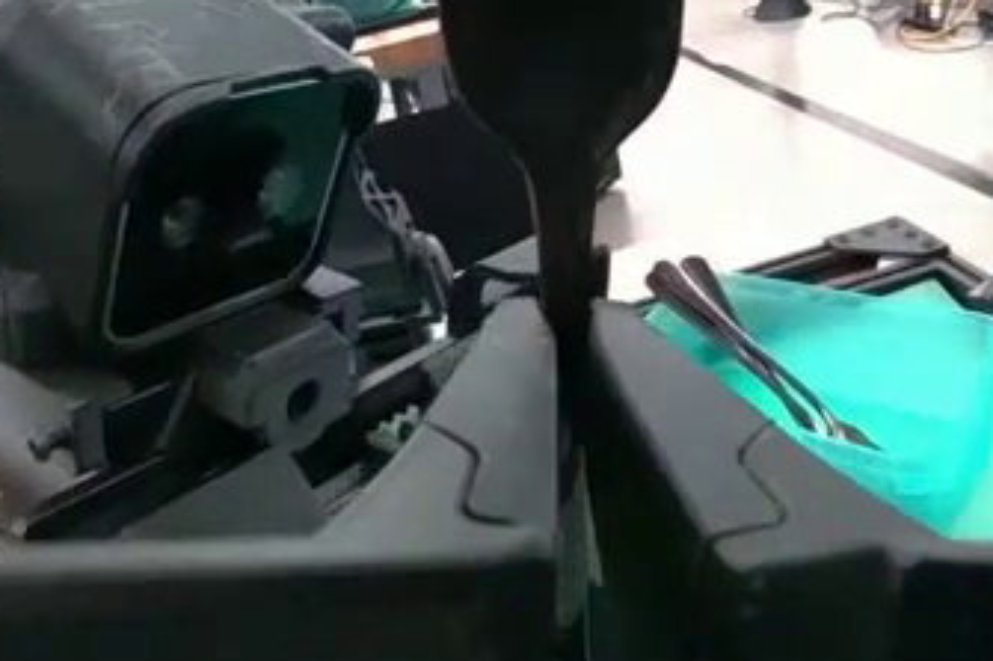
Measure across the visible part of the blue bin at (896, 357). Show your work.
Physical span ≈ 17.4 cm
Opposite edges: (725, 283), (990, 439)
Apparent span = sqrt((990 - 725)^2 + (439 - 283)^2) = 308 px
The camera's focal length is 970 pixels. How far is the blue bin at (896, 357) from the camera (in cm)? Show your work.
Depth = focal length * physical span / apparent span = 970 * 17.4 / 308 = 54.8 cm
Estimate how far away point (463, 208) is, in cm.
177.3
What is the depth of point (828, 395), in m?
0.57
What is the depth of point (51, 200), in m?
0.16
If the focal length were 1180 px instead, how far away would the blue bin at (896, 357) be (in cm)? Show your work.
Depth = focal length * physical span / apparent span = 1180 * 17.4 / 308 = 66.7 cm
